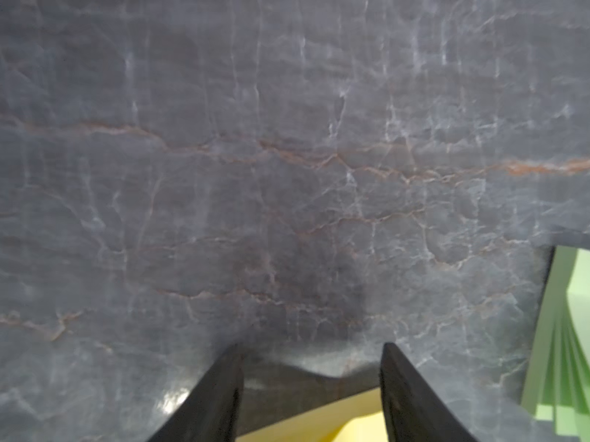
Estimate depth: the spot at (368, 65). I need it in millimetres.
99
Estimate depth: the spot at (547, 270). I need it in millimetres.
113
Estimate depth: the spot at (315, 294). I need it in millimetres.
102
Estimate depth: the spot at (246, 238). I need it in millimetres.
97
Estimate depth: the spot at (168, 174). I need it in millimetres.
93
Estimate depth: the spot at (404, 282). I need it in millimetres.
106
